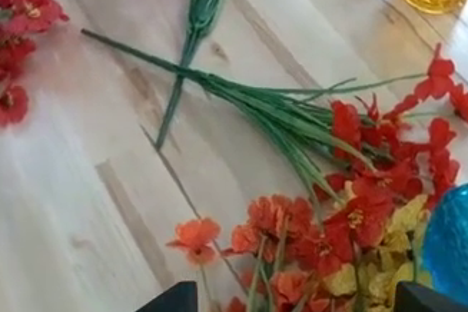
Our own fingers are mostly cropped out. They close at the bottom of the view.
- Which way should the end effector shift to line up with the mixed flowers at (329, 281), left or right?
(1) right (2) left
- 1
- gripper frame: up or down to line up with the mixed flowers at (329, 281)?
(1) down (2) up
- 1
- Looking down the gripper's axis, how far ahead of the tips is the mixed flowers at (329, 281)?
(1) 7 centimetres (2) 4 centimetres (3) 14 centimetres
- 3
